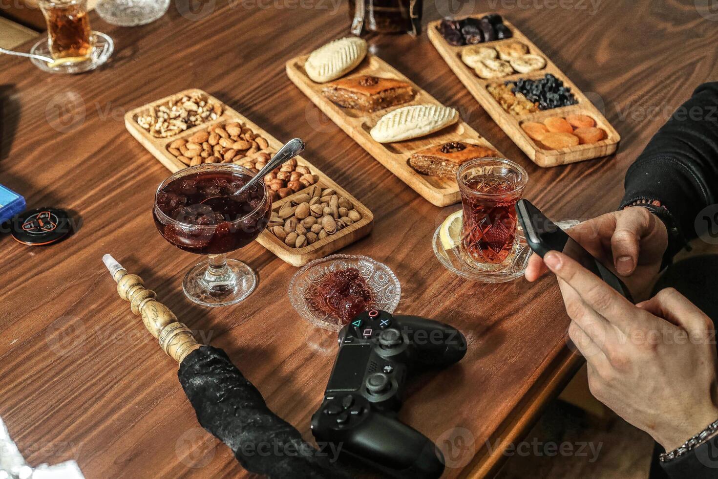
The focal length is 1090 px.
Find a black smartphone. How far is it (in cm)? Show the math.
Location: (562, 243)
Edge pixels: (516, 211), (632, 298)
Apparent size = sqrt((632 - 516)^2 + (298 - 211)^2) = 145 px
Physical size ≈ 12.4 cm
Depth = focal length * physical size / apparent size = 1090 * 12.4 / 145 = 93.2 cm
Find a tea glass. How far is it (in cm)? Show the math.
Location: (490, 211)
Edge pixels: (487, 269), (493, 158)
Apparent size = sqrt((493 - 487)^2 + (269 - 158)^2) = 111 px
Physical size ≈ 10.8 cm
Depth = focal length * physical size / apparent size = 1090 * 10.8 / 111 = 106.1 cm
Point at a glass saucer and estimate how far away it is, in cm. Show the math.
Location: (490, 270)
Edge pixels: (444, 266), (578, 223)
Apparent size = sqrt((578 - 444)^2 + (266 - 223)^2) = 141 px
Physical size ≈ 13.7 cm
Depth = focal length * physical size / apparent size = 1090 * 13.7 / 141 = 105.9 cm
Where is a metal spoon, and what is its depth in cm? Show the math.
Location: (269, 166)
Edge pixels: (200, 203), (303, 141)
Apparent size = sqrt((303 - 200)^2 + (203 - 141)^2) = 120 px
Physical size ≈ 11.6 cm
Depth = focal length * physical size / apparent size = 1090 * 11.6 / 120 = 105.4 cm
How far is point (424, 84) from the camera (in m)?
1.320
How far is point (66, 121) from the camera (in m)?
1.243
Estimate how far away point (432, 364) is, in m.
0.954
